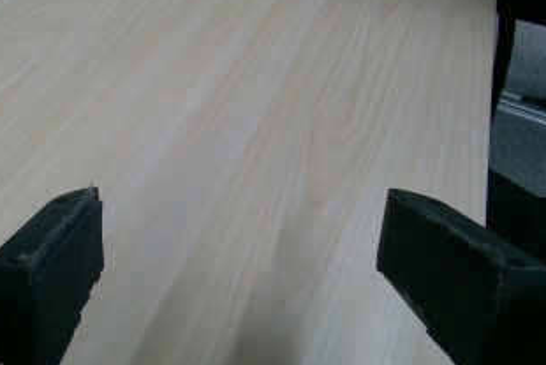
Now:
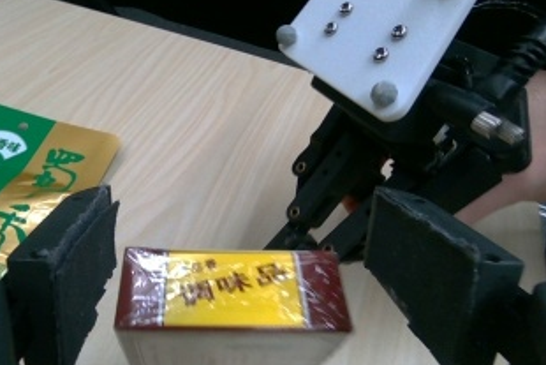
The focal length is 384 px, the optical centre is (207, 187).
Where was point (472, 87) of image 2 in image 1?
out of view
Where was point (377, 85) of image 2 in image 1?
out of view
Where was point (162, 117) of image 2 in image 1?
out of view
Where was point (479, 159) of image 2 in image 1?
out of view
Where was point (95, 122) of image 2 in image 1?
out of view
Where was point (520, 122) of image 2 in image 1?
out of view
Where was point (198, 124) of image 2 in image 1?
out of view
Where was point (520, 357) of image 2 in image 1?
on the gripper
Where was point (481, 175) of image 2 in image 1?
out of view
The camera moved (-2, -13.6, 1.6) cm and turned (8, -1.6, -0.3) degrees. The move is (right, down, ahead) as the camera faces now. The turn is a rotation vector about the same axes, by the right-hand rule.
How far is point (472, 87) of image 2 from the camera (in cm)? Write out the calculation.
Same point in image 1: out of view, so can't triangulate
Estimated depth ≈ 13.4 cm
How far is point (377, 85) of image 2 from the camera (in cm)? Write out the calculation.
Same point in image 1: out of view, so can't triangulate
Estimated depth ≈ 11.1 cm
